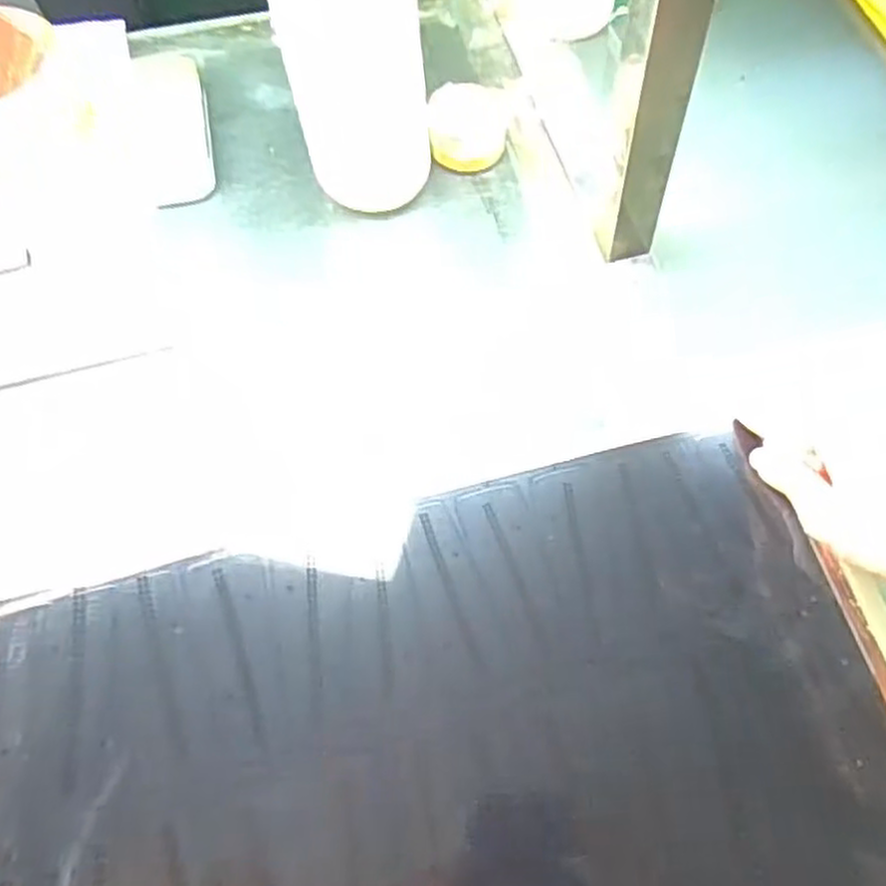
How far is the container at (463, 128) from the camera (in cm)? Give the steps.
Edge pixels: (468, 82), (468, 174)
True span ≈ 6.1 cm
Span in the image = 174 - 82 = 92 px
Focal length ≈ 780 px
Depth = focal length * true span / span in the image = 780 * 6.1 / 92 = 51.7 cm
